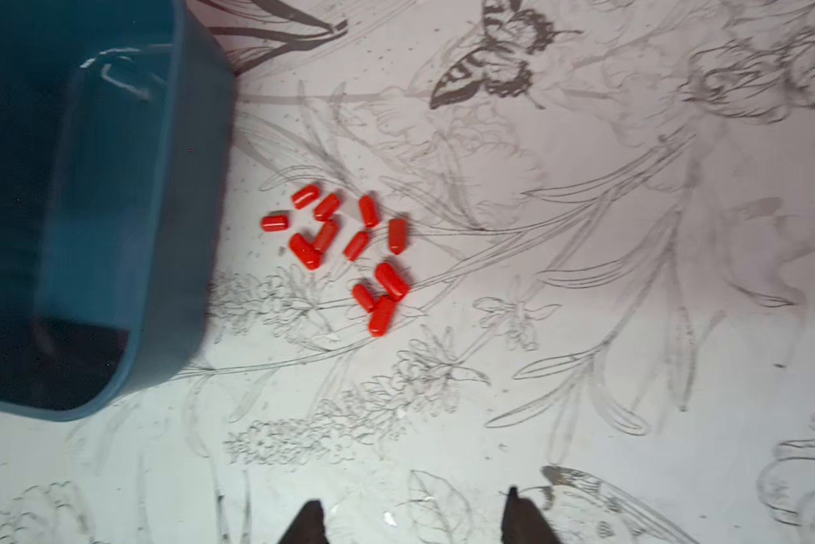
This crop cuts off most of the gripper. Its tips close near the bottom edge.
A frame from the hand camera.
(1) Sideways adjustment for the dark teal storage box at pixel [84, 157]?
A) 24.9 centimeters to the left
B) 24.9 centimeters to the right
Solution: A) 24.9 centimeters to the left
(2) How much further along its pointing direction must the tool tip go to reach the level of the dark teal storage box?
A) 15.8 centimeters
B) 5.7 centimeters
C) 9.5 centimeters
D) 26.2 centimeters
Solution: D) 26.2 centimeters
